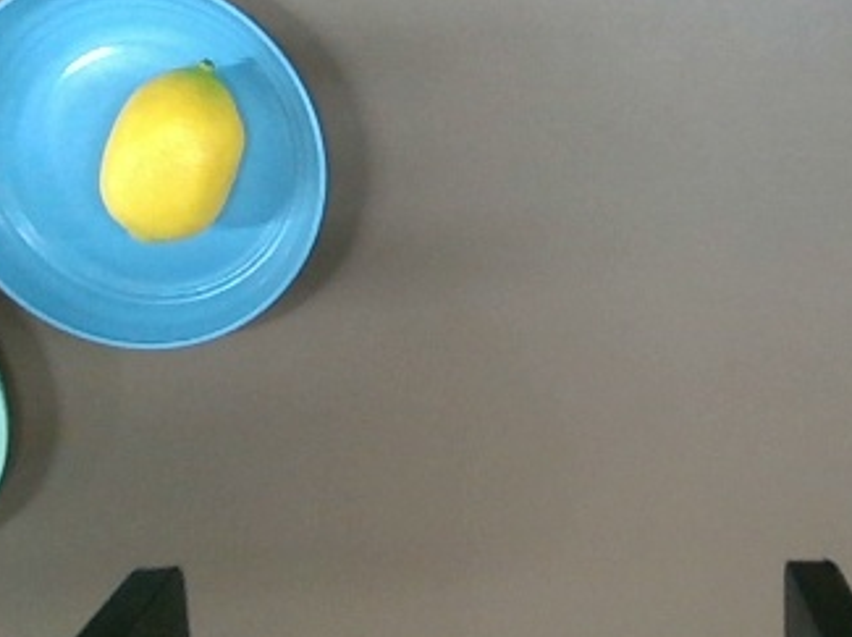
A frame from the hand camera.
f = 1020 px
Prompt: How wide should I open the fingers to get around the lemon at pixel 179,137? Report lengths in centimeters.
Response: 5.8 cm

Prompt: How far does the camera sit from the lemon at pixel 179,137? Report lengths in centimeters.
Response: 46.1 cm

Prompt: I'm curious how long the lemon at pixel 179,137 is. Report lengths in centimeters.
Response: 8.8 cm

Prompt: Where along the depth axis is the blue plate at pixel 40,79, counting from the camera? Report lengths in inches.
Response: 20.4 in

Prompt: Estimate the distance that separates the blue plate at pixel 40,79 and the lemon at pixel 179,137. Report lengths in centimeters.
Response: 11.5 cm

